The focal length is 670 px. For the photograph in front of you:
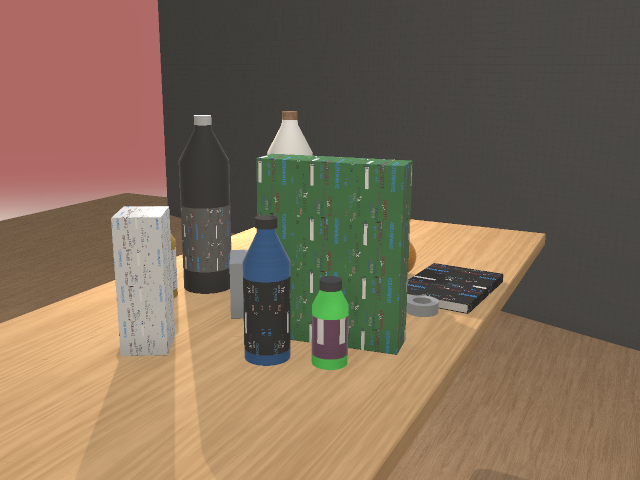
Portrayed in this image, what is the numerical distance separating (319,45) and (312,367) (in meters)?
3.774

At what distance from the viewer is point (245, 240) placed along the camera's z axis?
157.6cm

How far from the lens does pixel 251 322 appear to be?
0.899 m

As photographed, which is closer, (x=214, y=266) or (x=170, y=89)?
(x=214, y=266)

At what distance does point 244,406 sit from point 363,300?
0.780 ft

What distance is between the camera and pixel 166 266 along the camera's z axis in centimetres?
93.3

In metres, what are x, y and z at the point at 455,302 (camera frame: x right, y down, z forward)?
(0.225, 0.104, 1.116)

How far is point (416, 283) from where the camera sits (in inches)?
47.74

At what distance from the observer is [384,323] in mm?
940

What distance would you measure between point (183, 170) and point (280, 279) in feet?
1.211

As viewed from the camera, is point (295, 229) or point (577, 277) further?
point (577, 277)

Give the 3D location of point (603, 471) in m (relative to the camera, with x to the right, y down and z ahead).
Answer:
(0.941, 0.768, 2.227)

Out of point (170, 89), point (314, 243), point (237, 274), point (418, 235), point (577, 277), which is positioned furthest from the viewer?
point (170, 89)

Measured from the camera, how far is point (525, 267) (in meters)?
1.424

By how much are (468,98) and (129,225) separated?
304.6 centimetres

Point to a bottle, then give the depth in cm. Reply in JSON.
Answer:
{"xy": [205, 211], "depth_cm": 116.2}

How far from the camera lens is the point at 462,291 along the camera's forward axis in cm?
117.1

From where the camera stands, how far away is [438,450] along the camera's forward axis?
2.343 metres
